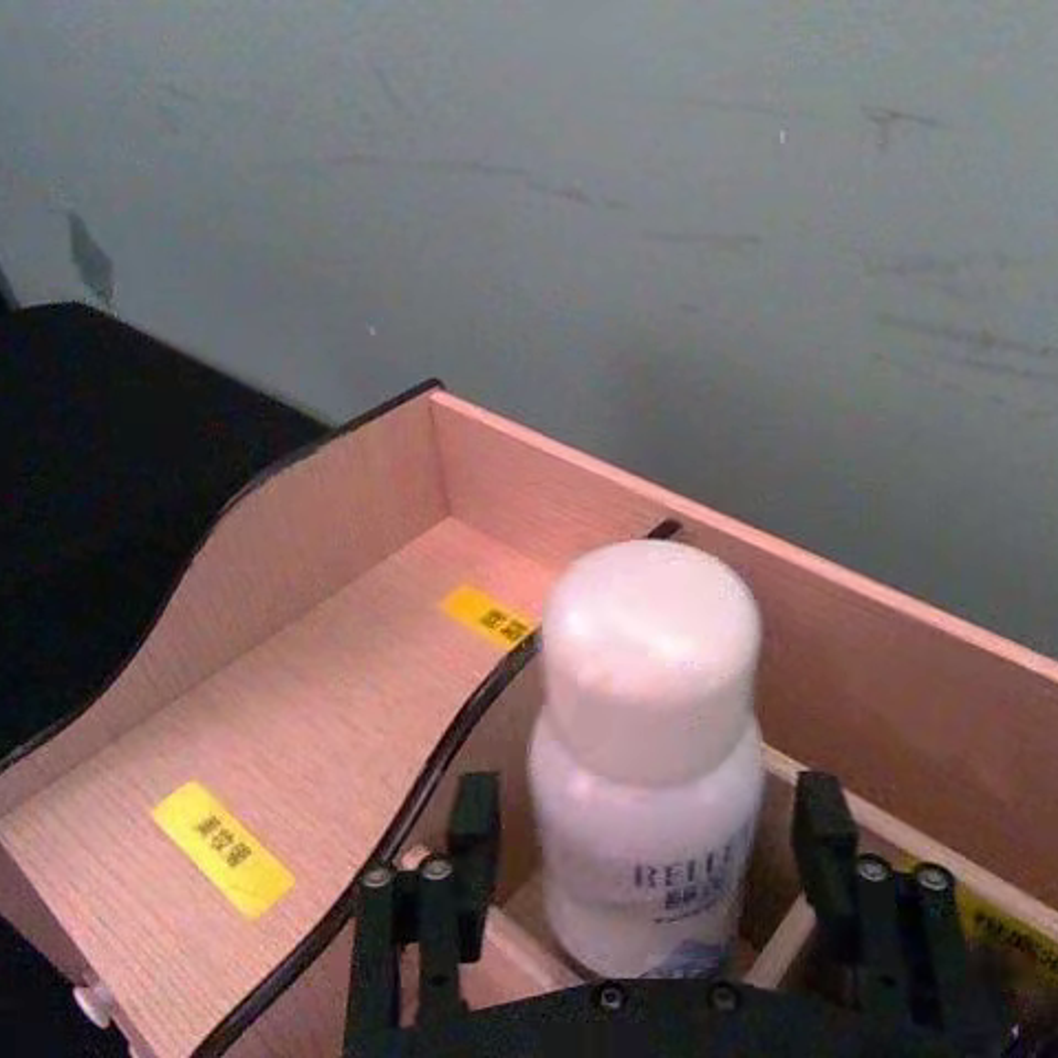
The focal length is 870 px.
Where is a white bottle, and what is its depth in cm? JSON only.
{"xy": [644, 748], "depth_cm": 13.6}
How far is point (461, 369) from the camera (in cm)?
43.7
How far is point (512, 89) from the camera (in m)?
0.324
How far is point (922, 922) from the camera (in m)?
0.128
